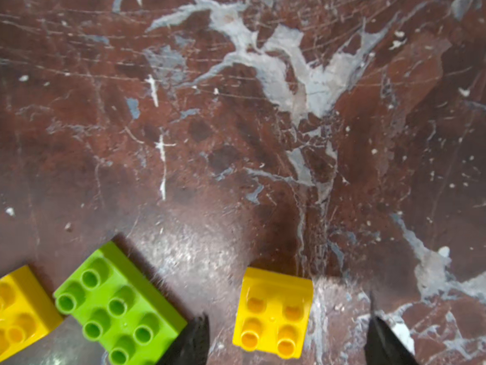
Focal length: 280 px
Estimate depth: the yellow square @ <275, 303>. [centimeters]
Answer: 12.2cm.
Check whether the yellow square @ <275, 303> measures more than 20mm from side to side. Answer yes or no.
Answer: Yes.
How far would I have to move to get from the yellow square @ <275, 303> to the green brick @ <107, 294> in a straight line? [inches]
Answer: 3.0in.
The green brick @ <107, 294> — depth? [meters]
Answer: 0.127m.
